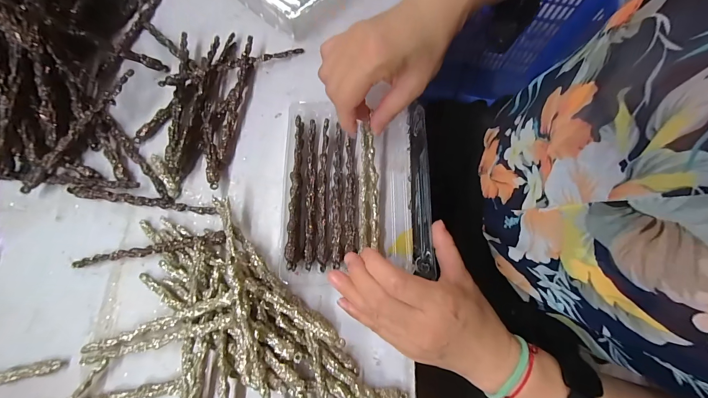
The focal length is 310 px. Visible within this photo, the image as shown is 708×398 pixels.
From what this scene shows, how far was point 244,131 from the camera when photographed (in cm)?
33.2

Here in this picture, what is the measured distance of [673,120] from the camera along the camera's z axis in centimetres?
16.6

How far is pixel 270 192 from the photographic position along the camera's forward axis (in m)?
0.316

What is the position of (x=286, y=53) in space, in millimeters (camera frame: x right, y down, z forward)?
(-77, -166, 353)

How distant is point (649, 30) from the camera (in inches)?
7.01

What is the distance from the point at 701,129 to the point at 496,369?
214 millimetres

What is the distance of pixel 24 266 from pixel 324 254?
0.285 metres

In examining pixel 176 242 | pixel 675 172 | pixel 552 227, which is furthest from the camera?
pixel 176 242

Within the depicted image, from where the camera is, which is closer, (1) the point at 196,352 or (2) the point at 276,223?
(1) the point at 196,352

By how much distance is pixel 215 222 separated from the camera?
0.309 meters

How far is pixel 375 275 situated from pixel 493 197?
0.169m

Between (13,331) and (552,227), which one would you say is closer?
(552,227)

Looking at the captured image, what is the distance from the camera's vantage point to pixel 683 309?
6.40 inches

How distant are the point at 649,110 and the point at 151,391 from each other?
16.09 inches

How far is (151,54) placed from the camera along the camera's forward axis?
354 millimetres

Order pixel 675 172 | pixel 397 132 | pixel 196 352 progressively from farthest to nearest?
pixel 397 132 → pixel 196 352 → pixel 675 172

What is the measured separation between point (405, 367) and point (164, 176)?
29.5 centimetres

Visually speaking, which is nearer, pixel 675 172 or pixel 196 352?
pixel 675 172

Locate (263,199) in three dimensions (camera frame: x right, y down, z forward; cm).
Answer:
(-9.2, 0.0, 31.6)

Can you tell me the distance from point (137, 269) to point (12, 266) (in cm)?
11.8

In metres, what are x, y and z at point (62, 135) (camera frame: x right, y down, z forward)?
(-0.285, -0.062, 0.302)

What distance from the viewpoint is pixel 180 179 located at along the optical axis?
31.6cm

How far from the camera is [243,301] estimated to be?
0.245 m
